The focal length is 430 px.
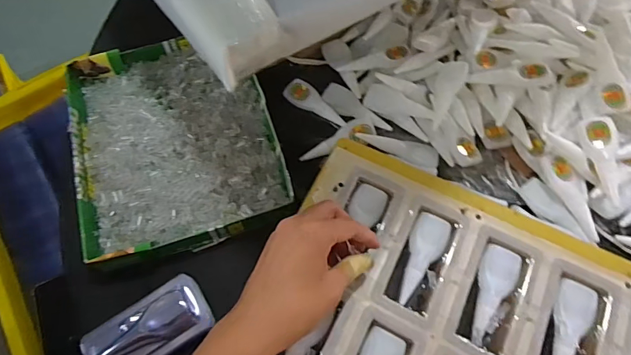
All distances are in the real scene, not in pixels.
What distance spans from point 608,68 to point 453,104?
0.498 ft

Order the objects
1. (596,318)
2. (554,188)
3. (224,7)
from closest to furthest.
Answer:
(224,7) → (596,318) → (554,188)

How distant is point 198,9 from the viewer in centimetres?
34.3

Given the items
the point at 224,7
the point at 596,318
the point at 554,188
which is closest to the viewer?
the point at 224,7

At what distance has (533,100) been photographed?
1.540 ft

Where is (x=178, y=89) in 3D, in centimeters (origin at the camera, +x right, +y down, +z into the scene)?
(-16.7, -10.7, 49.5)

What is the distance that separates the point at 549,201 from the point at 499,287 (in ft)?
0.39

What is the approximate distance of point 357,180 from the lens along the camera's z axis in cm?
42.5

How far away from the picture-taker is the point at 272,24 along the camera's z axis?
341 millimetres

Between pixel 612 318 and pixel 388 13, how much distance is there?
0.37 m

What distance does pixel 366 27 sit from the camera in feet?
1.72

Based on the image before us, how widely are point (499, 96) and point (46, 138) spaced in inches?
28.81

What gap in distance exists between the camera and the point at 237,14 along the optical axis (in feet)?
1.11

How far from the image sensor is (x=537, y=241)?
0.40 m

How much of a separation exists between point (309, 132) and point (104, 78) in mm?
263

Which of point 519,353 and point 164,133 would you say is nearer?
point 519,353

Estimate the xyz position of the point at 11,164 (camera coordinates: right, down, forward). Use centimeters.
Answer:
(-53.2, -2.2, 68.6)

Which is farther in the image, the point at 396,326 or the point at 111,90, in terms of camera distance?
the point at 111,90

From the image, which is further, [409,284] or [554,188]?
[554,188]

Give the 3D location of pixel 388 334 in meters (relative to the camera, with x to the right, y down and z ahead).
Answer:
(0.058, 0.130, 0.373)

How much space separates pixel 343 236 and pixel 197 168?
0.20m

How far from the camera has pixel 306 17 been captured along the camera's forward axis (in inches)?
13.99

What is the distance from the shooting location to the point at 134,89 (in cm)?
48.8
